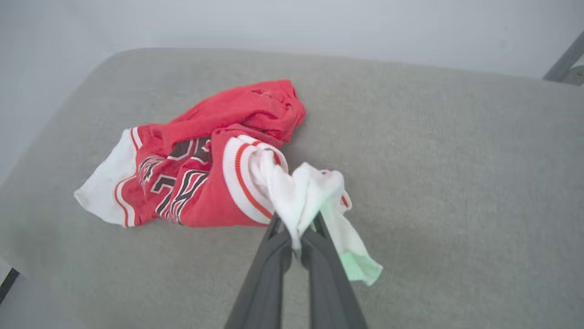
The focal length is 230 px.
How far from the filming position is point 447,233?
22.4 centimetres

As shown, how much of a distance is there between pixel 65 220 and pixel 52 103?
728 millimetres

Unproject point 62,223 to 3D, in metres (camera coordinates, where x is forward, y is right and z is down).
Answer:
(0.331, -0.349, 0.091)

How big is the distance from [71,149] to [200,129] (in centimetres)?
31.5

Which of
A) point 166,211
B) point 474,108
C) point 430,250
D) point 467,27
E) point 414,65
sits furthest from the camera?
point 467,27

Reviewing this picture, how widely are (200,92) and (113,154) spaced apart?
16.2 centimetres

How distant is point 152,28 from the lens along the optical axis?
25.99 inches

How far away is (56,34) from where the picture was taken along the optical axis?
2.415ft

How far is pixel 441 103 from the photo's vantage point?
0.304m

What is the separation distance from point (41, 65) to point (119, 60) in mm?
524

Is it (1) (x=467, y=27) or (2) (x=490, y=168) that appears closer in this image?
(2) (x=490, y=168)

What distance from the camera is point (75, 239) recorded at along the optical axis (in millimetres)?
315

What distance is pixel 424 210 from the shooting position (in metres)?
0.237

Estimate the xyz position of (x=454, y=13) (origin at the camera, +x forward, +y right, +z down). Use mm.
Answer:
(391, 293, -267)

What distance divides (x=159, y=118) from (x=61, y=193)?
198mm

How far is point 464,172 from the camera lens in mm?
250

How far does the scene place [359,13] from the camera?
446mm

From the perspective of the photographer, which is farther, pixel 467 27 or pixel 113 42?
pixel 113 42

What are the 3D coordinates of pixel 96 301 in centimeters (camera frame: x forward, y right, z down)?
(27.7, -24.8, 17.7)

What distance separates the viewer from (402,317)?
0.665 feet

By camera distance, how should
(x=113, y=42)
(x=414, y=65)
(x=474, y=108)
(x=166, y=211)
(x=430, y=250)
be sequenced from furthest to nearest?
(x=113, y=42), (x=414, y=65), (x=474, y=108), (x=166, y=211), (x=430, y=250)

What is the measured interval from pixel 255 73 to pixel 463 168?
1.097 ft

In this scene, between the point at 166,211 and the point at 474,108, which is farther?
the point at 474,108
